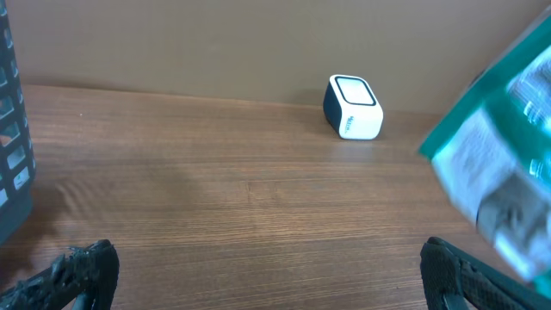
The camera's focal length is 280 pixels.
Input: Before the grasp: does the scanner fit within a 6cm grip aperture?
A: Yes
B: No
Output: B
